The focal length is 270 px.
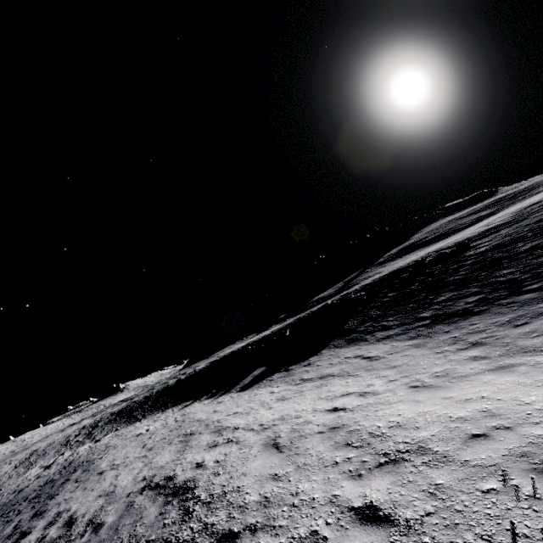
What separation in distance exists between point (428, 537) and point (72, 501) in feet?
39.9

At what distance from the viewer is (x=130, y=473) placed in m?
9.64

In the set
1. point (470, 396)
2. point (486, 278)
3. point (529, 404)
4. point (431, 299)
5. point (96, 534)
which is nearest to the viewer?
point (529, 404)

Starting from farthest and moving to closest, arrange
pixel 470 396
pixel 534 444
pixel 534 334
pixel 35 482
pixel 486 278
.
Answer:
pixel 35 482
pixel 486 278
pixel 534 334
pixel 470 396
pixel 534 444

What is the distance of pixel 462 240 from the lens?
77.5 ft

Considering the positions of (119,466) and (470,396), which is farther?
(119,466)

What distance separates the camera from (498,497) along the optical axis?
3.04 metres

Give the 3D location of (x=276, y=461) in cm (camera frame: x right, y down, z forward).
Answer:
(10, 426, 609)

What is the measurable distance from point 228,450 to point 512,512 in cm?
682

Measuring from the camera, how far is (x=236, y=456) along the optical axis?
725 centimetres

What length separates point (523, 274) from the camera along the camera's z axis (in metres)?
11.4

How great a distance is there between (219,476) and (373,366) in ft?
21.1

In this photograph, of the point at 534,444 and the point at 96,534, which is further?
the point at 96,534

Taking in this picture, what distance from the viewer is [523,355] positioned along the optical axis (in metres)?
6.52

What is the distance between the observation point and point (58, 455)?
21.5m

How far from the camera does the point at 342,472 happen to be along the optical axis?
15.4ft

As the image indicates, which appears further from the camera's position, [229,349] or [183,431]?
[229,349]

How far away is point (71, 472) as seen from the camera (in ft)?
46.9

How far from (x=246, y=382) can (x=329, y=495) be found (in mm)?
14097

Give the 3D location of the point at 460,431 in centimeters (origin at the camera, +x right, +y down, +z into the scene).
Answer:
(308, 261, 443)

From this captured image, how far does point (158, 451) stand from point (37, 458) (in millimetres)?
21285

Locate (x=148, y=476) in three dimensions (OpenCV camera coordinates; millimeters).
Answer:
(-3907, 6486, 8594)

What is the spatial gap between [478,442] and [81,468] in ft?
59.1
